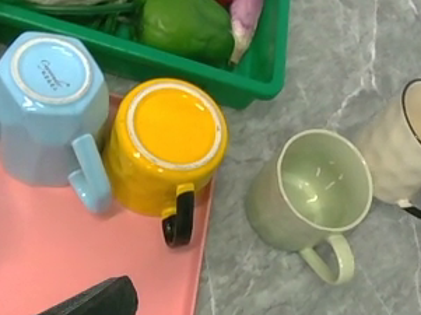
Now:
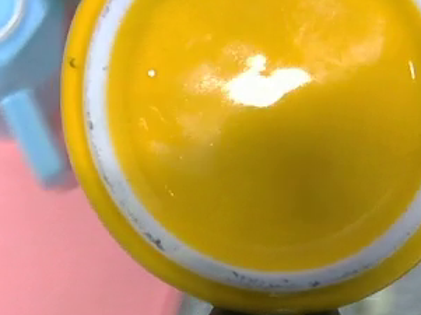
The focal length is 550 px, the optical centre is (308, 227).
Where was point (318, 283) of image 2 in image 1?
moved
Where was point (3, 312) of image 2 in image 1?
hidden
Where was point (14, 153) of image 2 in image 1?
[69, 194]
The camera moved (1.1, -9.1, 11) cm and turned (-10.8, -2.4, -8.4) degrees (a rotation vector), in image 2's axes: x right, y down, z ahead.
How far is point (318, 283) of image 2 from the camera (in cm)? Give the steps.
In image 1: it moved, so can't triangulate
Estimated depth ≈ 11.4 cm
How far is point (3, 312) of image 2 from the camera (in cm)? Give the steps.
In image 1: hidden, so can't triangulate
Estimated depth ≈ 31.5 cm
